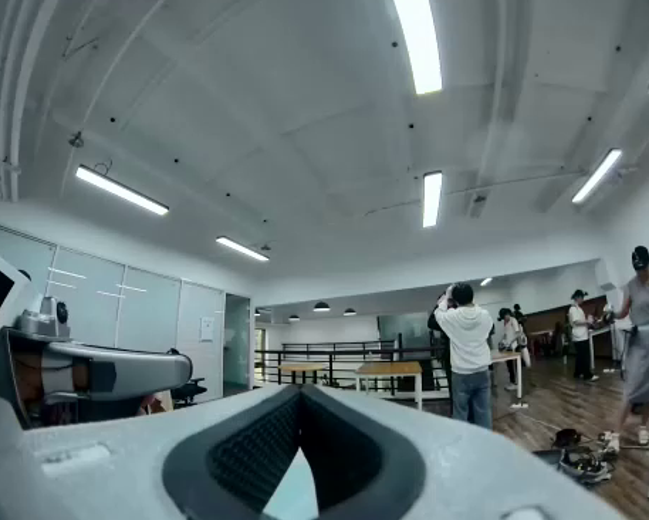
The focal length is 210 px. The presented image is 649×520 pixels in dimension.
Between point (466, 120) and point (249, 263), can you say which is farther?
point (249, 263)

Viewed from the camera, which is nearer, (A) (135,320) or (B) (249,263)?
(A) (135,320)

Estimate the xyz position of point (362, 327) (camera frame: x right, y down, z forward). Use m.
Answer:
(1.101, 1.888, 5.837)

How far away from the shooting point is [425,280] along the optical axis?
156.27 inches

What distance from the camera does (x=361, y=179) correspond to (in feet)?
10.937

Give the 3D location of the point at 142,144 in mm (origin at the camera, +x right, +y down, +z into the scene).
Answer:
(-2384, -1628, 2138)

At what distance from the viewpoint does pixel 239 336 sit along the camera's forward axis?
4.683 meters

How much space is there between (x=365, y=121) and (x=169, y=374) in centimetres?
294.6

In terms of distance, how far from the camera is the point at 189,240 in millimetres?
3711

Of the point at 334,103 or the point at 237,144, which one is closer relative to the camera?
the point at 334,103

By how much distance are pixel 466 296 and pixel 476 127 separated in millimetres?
2148

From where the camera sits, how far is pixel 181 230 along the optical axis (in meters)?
3.546

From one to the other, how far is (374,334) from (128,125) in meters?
6.785

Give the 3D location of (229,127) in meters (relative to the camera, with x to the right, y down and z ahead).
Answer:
(-1.134, -1.668, 2.293)

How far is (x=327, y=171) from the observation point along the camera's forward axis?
10.377ft

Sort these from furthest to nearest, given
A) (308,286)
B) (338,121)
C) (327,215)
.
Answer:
(308,286), (327,215), (338,121)

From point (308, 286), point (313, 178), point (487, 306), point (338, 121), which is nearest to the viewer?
point (338, 121)

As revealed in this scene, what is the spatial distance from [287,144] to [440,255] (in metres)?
3.371

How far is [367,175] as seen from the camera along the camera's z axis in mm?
3250

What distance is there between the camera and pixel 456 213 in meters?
3.996

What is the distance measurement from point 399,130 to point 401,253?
7.979 ft

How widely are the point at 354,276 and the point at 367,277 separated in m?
0.275

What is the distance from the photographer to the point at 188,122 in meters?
2.096
